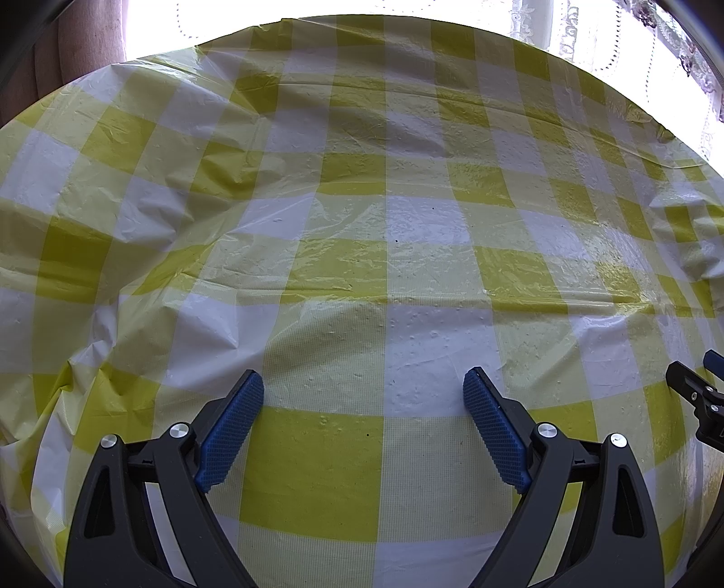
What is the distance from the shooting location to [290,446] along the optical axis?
103 mm

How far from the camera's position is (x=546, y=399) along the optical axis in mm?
112

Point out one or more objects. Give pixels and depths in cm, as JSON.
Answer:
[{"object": "yellow-and-white checked plastic cloth", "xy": [388, 225], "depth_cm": 18.7}]

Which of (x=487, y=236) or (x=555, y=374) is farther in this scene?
(x=487, y=236)

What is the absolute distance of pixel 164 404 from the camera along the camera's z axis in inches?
4.16

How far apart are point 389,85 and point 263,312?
0.888 feet

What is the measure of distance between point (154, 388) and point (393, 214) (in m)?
0.189

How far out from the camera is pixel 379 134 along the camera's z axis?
0.233 metres

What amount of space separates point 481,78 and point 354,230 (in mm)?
272

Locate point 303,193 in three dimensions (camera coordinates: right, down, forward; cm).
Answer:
(-5.1, -8.7, 21.3)

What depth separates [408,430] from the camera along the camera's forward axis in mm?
108

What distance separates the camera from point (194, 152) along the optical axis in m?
0.187

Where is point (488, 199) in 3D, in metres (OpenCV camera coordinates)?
(0.106, -0.087, 0.214)

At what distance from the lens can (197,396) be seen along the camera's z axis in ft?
0.362

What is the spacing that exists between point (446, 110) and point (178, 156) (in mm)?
267

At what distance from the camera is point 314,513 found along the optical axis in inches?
3.38

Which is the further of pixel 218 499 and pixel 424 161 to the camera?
pixel 424 161

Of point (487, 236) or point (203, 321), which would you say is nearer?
point (203, 321)
